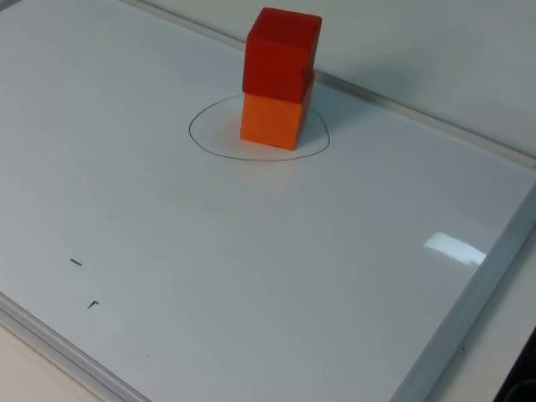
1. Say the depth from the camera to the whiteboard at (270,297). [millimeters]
487 mm
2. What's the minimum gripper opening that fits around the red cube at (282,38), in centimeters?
5 cm
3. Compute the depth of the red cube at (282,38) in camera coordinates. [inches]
21 in
